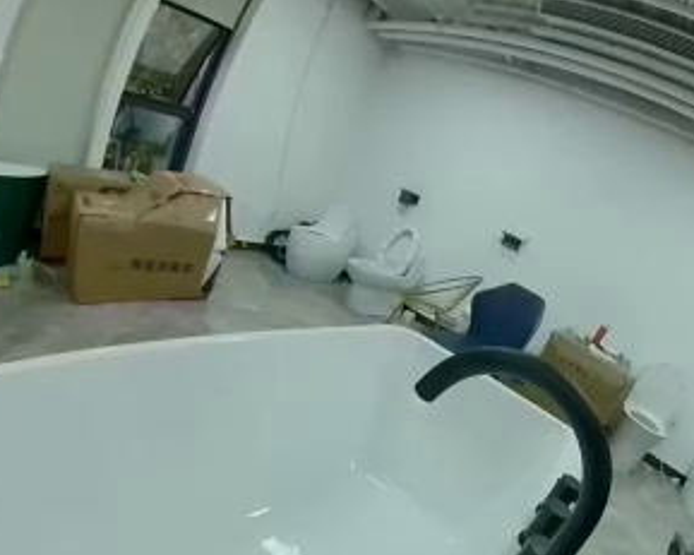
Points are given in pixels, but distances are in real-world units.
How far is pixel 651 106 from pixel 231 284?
3.43 m

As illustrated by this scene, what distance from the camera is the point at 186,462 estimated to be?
2.383 feet

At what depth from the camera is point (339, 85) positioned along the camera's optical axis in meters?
3.89

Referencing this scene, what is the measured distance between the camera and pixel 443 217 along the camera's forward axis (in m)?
3.41

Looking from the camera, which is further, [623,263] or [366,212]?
[366,212]

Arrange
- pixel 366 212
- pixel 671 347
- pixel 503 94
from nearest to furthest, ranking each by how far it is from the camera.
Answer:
1. pixel 671 347
2. pixel 503 94
3. pixel 366 212

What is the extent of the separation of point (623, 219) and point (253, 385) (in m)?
2.81

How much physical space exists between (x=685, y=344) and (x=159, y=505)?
3106mm

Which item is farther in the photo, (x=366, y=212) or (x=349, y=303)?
(x=366, y=212)

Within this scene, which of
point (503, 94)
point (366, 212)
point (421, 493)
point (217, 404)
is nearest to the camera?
point (217, 404)

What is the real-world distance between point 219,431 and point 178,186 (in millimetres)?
1775

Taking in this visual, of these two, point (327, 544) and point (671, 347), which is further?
point (671, 347)

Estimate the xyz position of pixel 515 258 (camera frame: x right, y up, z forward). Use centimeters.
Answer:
(136.2, 22.2, 290.3)

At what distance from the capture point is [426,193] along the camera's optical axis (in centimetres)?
355.5

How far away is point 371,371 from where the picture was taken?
1097 mm

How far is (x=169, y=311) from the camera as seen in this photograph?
217.8cm

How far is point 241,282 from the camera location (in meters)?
3.02

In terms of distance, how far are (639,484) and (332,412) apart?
2.23 meters

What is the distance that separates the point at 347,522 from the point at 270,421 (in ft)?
1.19

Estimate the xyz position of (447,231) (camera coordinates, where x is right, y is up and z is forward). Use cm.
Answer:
(88.5, 44.3, 335.8)

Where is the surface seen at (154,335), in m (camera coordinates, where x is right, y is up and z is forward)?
(-0.973, -0.234, 1.890)

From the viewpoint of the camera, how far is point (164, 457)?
0.70 metres

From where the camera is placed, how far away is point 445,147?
346.0 centimetres
